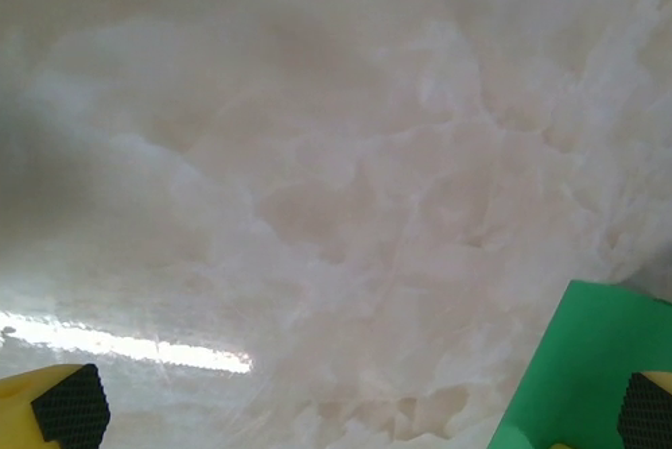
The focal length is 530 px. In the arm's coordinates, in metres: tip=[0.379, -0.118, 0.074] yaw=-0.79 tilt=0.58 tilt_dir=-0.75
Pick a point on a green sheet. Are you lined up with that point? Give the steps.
Green sheet: pixel (608, 332)
Spot straight below the gripper: (240, 252)
Error right in the picture ≈ 0.170 m
Error up in the picture ≈ -0.091 m
Picture right, in the arm's axes = (cos(yaw), sin(yaw)) = (cos(-0.79), sin(-0.79)) = (0.704, -0.710)
Picture up, in the arm's axes = (-sin(yaw), cos(yaw)) = (0.710, 0.704)
Move = error right * picture right + error up * picture up = 0.170 * (0.704, -0.710) + (-0.091) * (0.710, 0.704) = (0.055, -0.185) m
New position = tip + move = (0.379, -0.118) + (0.055, -0.185) = (0.434, -0.303) m
Distance to move = sqrt(0.055^2 + (-0.185)^2) = 0.193 m
Lined up (within 0.02 m)? 0.193 >= 0.02, so no
